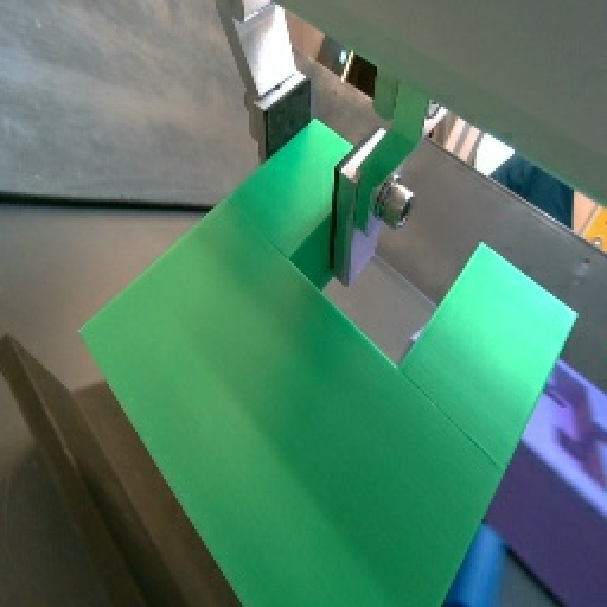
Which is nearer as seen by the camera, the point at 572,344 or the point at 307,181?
the point at 307,181

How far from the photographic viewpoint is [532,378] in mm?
94

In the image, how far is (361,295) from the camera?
428mm

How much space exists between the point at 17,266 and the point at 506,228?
0.53 metres

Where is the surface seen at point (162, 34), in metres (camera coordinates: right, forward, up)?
(-0.137, 0.374, 0.206)

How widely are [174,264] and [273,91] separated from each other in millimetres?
57

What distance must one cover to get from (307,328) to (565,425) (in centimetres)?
26.4

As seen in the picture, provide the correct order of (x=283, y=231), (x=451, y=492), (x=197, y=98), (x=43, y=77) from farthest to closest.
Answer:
(x=197, y=98)
(x=43, y=77)
(x=283, y=231)
(x=451, y=492)

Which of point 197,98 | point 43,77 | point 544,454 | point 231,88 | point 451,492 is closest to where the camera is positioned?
point 451,492

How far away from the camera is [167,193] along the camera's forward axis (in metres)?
0.35

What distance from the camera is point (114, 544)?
0.327 ft

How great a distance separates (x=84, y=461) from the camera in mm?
119

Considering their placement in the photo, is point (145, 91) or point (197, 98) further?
point (197, 98)

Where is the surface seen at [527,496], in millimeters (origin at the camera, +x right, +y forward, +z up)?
(139, 221, -88)

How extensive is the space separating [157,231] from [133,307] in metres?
0.23

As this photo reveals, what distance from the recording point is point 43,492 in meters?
0.14

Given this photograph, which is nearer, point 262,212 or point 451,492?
point 451,492

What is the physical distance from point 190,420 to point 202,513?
0.02m

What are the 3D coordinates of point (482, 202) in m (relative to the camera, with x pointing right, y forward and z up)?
(0.255, 0.505, 0.103)

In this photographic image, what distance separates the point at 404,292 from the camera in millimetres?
502

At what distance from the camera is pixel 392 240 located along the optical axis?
55.9 cm

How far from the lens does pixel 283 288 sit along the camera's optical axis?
108mm

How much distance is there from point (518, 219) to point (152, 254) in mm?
454
